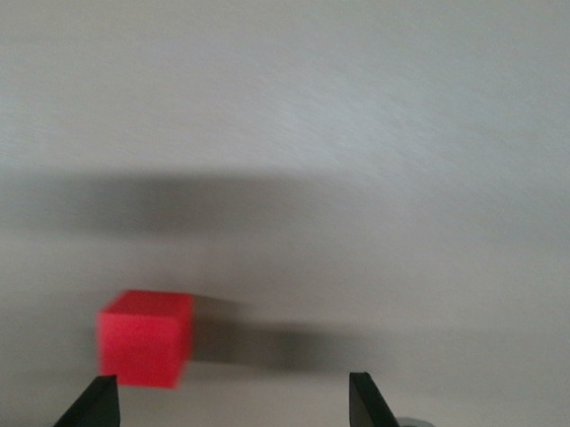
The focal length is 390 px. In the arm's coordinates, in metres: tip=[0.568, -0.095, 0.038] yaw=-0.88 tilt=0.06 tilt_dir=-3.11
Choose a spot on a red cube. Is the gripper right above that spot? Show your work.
Red cube: at (146, 337)
Spot straight below the gripper: (242, 335)
Error right in the picture ≈ -0.040 m
Error up in the picture ≈ 0.014 m
Picture right, in the arm's axes = (cos(yaw), sin(yaw)) = (cos(-0.88), sin(-0.88)) = (0.637, -0.771)
Picture up, in the arm's axes = (-sin(yaw), cos(yaw)) = (0.771, 0.637)
Move = error right × picture right + error up × picture up = -0.040 × (0.637, -0.771) + 0.014 × (0.771, 0.637) = (-0.015, 0.040) m
Goal = tip + move = (0.568, -0.095) + (-0.015, 0.040) = (0.553, -0.055) m
Length of the move = √((-0.015)² + 0.040²) = 0.043 m
Lined up (within 0.02 m)? 0.043 ≥ 0.02, so no
